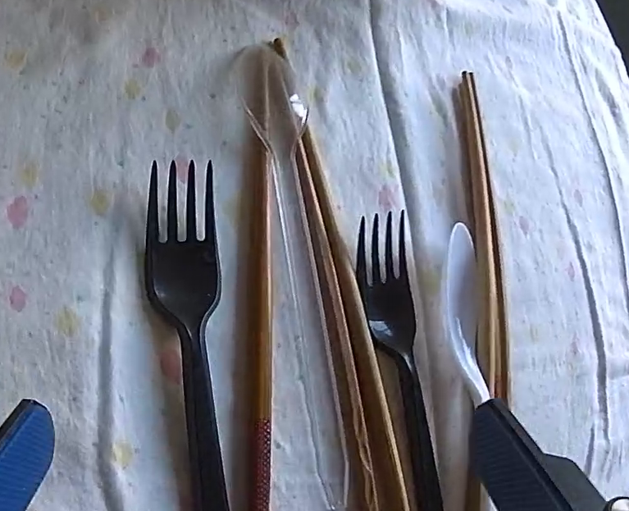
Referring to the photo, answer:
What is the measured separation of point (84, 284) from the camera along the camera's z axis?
6.09 inches

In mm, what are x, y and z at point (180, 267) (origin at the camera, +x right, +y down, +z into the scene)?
(-45, 4, 167)

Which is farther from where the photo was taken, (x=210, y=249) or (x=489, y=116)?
(x=489, y=116)

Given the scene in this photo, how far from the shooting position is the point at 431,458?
193 mm

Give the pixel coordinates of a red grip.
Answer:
(261, 489)

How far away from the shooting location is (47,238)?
0.152 meters

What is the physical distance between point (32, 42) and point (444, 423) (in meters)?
0.230

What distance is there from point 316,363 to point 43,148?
127 millimetres

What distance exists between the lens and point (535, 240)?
25.0 centimetres

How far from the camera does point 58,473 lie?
13.8 cm

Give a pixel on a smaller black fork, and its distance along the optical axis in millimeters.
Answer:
(401, 353), 195 millimeters

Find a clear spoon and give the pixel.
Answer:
[292, 221]

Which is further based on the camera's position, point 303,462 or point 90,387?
point 303,462

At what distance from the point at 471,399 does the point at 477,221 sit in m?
0.081

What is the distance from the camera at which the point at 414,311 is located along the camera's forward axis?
0.204 meters

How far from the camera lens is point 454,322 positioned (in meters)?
0.212

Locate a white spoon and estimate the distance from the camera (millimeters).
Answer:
(466, 319), 216 millimeters

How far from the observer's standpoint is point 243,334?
0.574ft

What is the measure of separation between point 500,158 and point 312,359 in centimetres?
14.9

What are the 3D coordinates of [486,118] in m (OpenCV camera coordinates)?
(0.093, -0.073, 0.253)

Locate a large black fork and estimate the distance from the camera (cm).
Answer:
(193, 353), 16.2 cm

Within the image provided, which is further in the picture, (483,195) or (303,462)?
(483,195)
